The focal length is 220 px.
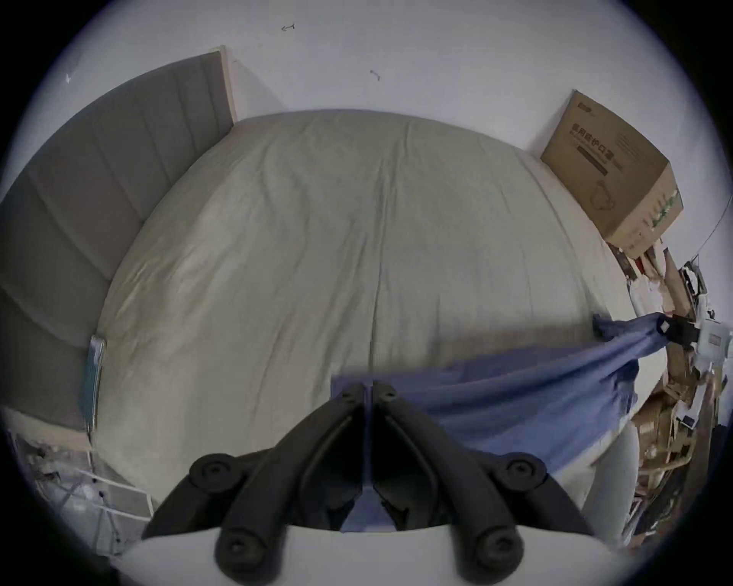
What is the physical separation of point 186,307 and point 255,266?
117 mm

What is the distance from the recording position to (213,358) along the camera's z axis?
20.5cm

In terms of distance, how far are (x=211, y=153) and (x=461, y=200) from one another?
70.3 centimetres

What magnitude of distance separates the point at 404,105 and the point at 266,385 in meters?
1.017

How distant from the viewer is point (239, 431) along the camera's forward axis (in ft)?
0.564

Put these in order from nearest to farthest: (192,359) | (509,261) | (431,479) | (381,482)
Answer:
(431,479) < (381,482) < (192,359) < (509,261)

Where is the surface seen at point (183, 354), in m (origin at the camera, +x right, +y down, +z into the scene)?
(-0.228, 0.075, 0.199)

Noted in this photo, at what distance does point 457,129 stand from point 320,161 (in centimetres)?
66.1

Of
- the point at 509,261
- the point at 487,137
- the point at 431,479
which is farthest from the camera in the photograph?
the point at 487,137

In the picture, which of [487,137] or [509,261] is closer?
[509,261]

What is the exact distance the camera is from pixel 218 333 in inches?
8.65

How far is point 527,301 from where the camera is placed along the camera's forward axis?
28.5 cm

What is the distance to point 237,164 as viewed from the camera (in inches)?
15.89

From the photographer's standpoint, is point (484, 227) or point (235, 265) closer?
point (235, 265)

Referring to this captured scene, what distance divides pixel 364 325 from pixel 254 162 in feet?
1.518

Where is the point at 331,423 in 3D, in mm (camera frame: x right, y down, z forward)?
(-13, 48, 71)

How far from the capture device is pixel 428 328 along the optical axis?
251 mm

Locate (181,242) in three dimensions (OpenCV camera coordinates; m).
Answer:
(-0.322, -0.091, 0.281)

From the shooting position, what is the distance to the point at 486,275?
299mm

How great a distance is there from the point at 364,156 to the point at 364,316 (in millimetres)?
388

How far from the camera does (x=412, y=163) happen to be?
0.442 m

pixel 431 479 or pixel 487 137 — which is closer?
pixel 431 479

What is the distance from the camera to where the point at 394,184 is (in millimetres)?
384
